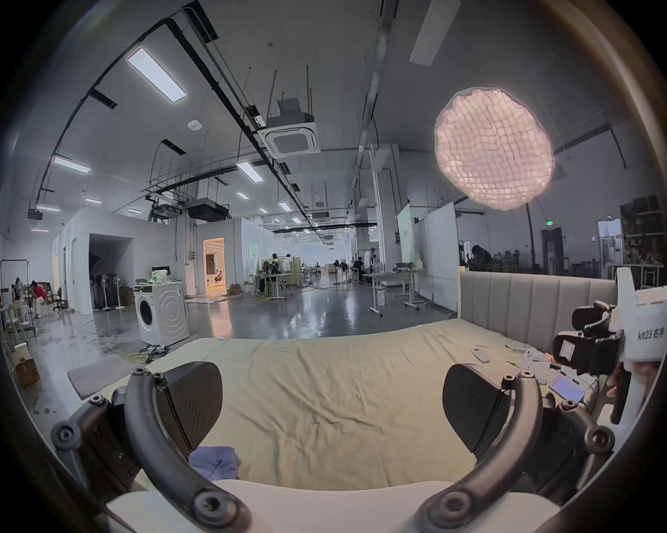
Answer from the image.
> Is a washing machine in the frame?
yes
